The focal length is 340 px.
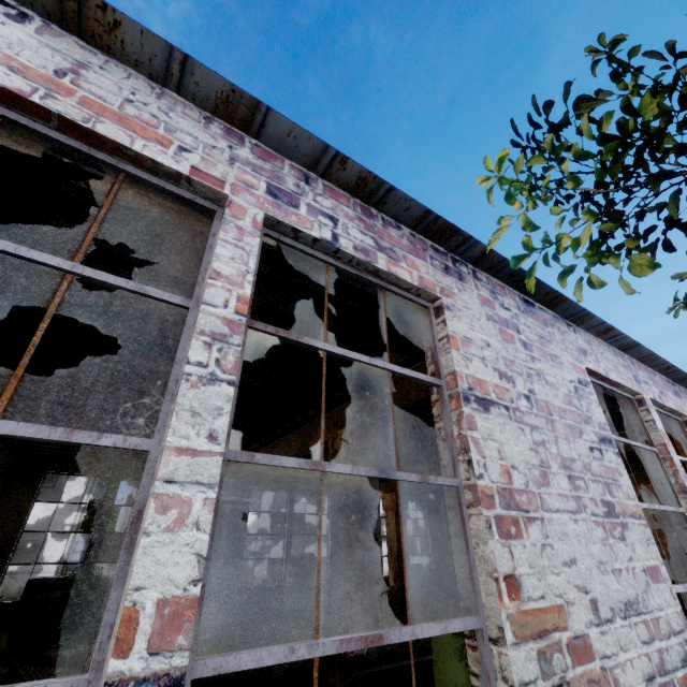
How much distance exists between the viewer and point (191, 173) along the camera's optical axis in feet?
7.02

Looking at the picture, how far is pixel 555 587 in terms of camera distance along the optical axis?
7.67ft

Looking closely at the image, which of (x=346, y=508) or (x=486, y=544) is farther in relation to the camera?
(x=346, y=508)

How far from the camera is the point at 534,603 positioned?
7.11 ft

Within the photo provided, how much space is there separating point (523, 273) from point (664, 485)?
3705 millimetres

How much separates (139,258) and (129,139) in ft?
4.58

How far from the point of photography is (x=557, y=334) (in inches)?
171

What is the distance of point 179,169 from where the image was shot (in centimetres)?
210

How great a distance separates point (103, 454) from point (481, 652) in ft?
36.7

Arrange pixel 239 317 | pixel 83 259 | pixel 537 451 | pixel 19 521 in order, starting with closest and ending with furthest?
pixel 239 317, pixel 537 451, pixel 83 259, pixel 19 521

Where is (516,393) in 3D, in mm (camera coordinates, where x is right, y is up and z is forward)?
(1598, -460, 3166)

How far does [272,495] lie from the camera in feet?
76.7

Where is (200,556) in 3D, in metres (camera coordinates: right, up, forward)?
(-0.55, -0.82, 1.32)

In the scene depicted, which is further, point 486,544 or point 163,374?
point 163,374

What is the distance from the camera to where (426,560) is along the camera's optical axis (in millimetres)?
27859

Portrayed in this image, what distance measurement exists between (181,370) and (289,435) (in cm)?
613

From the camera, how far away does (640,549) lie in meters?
3.18

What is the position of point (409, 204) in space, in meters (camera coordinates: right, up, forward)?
(0.60, 1.27, 3.14)

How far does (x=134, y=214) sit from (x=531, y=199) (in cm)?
294

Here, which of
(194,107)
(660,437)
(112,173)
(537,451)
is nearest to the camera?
(112,173)

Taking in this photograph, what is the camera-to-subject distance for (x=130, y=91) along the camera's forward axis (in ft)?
7.06

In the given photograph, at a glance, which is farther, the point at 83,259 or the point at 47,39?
the point at 83,259

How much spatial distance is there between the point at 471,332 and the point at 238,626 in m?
3.71
